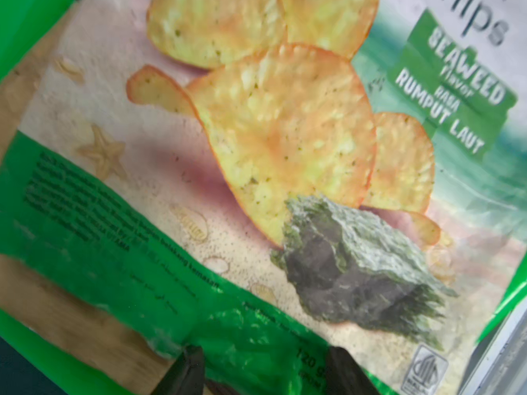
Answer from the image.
the green basket at <23, 11> lateral side vs the fingertips: Left
jaw alignment to the cream-orange Cassava Chips bag at <286, 165>: 0.007 meters to the right and 0.061 meters up
forward gap from fingertips along the approach axis to the cream-orange Cassava Chips bag at <286, 165>: 0.027 meters
gripper advance to level with the green basket at <23, 11>: 0.083 meters
Up or down in image to aim the jaws at the green basket at <23, 11>: Up
